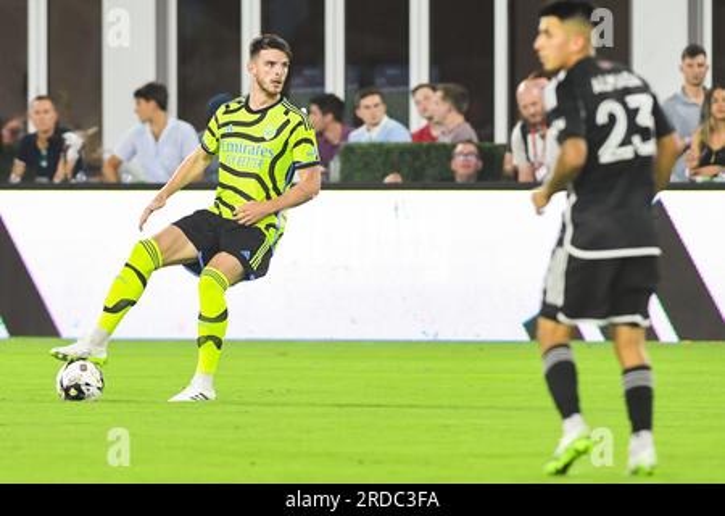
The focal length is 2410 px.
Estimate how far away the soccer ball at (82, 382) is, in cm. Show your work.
Edges: (55, 380), (104, 380)
Physical span ≈ 26.6 cm
Span in the image = 104 − 55 = 49 px
Distance from the camera = focal length × physical span / span in the image = 2410 × 26.6 / 49 = 1308.3 cm
